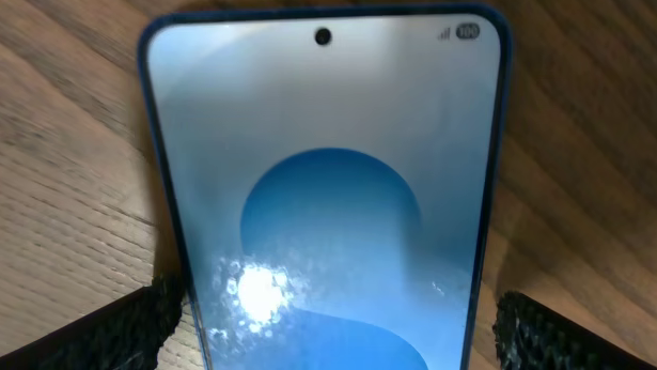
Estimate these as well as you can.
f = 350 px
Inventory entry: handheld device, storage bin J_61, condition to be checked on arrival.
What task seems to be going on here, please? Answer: Picking up or placing a phone
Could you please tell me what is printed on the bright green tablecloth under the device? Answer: There is no green tablecloth, as the device is resting on a brown wood-grain surface.
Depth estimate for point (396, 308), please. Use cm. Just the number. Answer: 9.3
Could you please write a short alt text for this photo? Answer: A smartphone with a blue abstract wallpaper lies on a wooden surface between two dark gripper fingers.
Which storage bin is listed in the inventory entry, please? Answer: Bin J_61
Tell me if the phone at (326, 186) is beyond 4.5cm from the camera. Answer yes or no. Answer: Yes.
